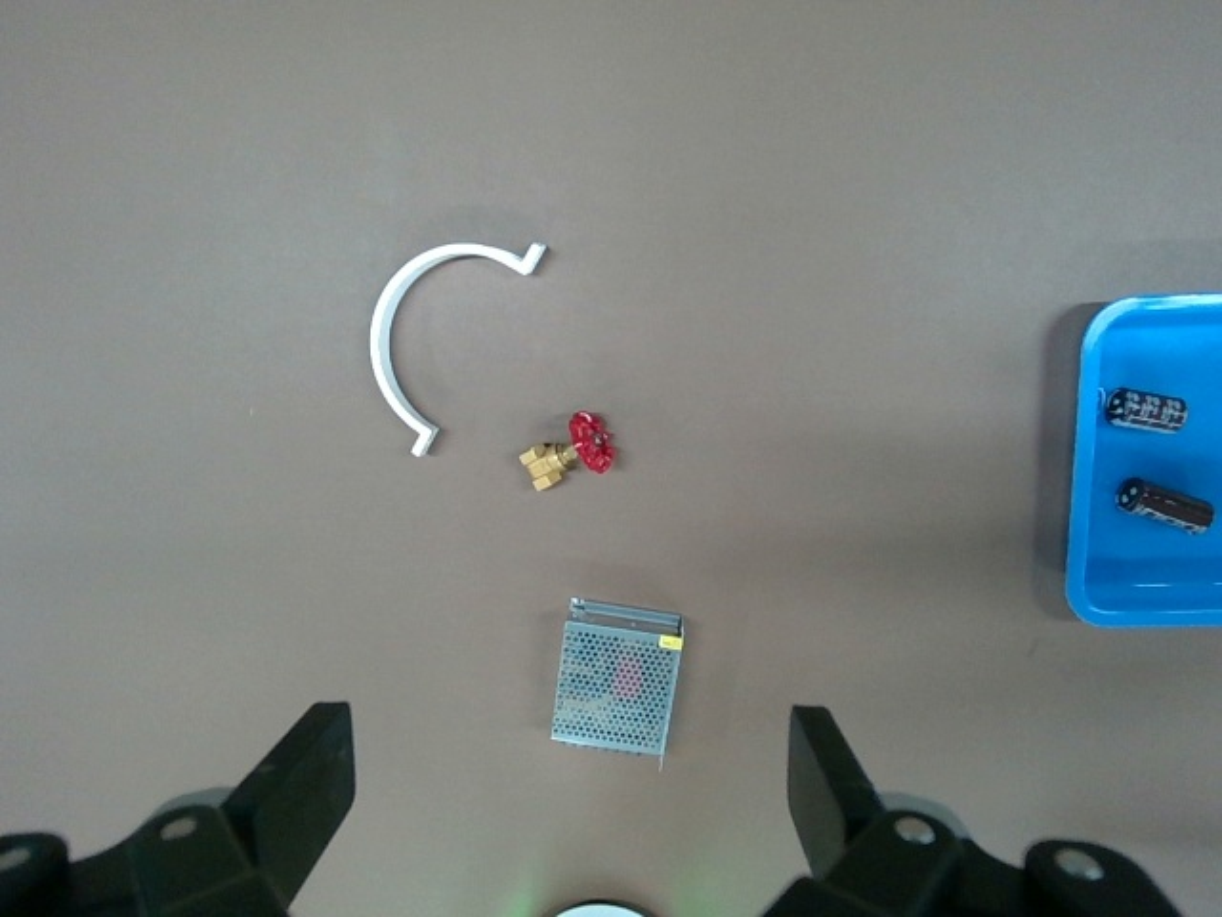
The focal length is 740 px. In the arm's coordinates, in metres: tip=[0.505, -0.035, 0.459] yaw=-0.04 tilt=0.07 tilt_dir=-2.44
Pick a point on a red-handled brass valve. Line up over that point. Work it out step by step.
Red-handled brass valve: at (545, 459)
Going straight down, the gripper lands at: (632, 466)
Offset right in the picture ≈ -0.070 m
Offset up in the picture ≈ 0.009 m
Picture right, in the arm's axes = (cos(yaw), sin(yaw)) = (cos(-0.04), sin(-0.04)) = (0.999, -0.040)
Picture up, in the arm's axes = (-sin(yaw), cos(yaw)) = (0.040, 0.999)
Move = offset right × picture right + offset up × picture up = -0.070 × (0.999, -0.040) + 0.009 × (0.040, 0.999) = (-0.070, 0.012) m
Target = tip + move = (0.505, -0.035) + (-0.070, 0.012) = (0.435, -0.023) m
Length of the move = √((-0.070)² + 0.012²) = 0.071 m
Lined up before the move (within 0.02 m)? 0.071 ≥ 0.02, so no
